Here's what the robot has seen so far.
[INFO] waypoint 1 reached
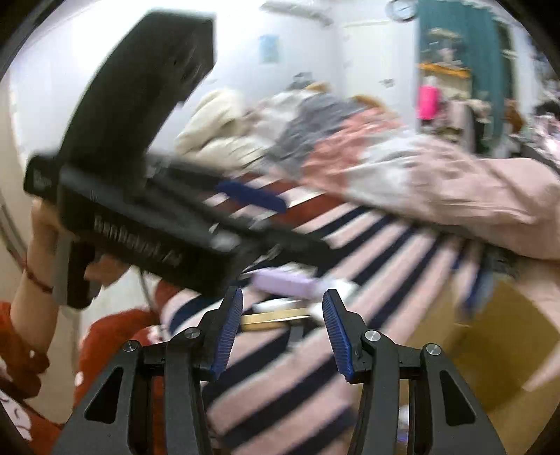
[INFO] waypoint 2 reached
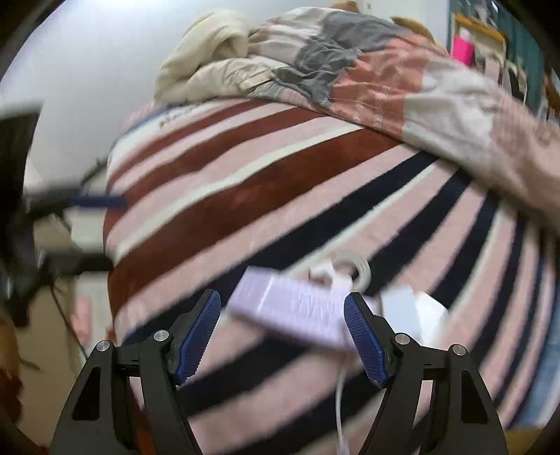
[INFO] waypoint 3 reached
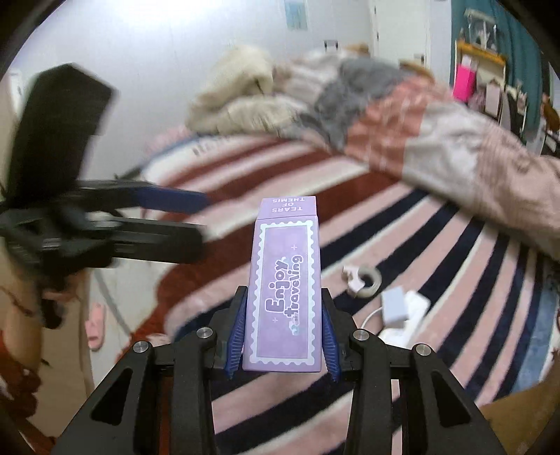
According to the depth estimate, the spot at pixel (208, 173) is 0.48 m from the camera.
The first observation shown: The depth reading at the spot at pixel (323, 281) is 0.35 m.
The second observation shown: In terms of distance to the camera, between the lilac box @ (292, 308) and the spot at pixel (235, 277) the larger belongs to the spot at pixel (235, 277).
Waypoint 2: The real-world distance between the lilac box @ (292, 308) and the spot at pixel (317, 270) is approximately 0.05 m.
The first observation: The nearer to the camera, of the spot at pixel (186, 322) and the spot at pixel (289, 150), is the spot at pixel (186, 322).
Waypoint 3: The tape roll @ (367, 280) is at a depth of 0.26 m.
